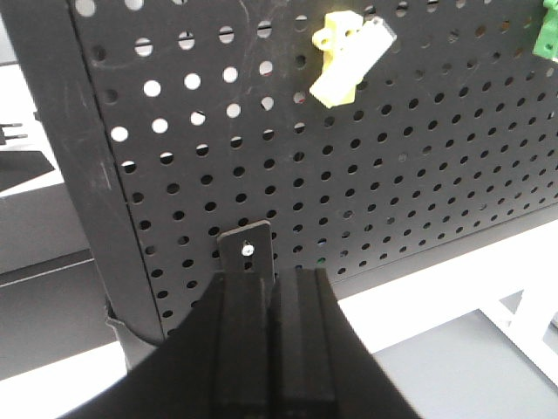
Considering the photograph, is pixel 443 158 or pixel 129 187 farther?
pixel 443 158

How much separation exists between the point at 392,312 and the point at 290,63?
191mm

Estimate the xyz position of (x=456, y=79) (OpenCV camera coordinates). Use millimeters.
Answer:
(96, -57, 223)

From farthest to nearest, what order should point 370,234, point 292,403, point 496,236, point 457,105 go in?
point 496,236 → point 370,234 → point 457,105 → point 292,403

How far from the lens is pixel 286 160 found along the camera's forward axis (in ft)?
0.69

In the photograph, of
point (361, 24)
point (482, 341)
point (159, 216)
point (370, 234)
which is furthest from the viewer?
point (482, 341)

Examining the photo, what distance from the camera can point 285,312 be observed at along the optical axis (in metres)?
0.09

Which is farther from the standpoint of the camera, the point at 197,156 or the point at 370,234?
the point at 370,234

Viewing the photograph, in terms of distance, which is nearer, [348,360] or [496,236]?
[348,360]

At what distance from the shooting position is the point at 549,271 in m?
0.34

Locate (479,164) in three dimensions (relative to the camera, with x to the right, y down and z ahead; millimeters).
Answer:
(130, -16, 268)

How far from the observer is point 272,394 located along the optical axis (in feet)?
0.23

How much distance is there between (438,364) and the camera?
117.5cm

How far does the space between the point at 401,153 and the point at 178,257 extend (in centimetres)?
13.3

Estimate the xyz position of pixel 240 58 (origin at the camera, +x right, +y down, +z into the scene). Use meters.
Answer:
(-0.012, -0.053, 0.174)

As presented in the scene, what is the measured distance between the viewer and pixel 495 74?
232mm

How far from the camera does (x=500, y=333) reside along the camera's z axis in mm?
1247

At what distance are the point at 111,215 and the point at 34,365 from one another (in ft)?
0.46

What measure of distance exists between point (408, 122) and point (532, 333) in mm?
1205

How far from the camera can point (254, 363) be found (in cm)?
7.1

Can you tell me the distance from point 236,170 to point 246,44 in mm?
60

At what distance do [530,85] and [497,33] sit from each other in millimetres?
49

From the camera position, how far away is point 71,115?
0.527ft
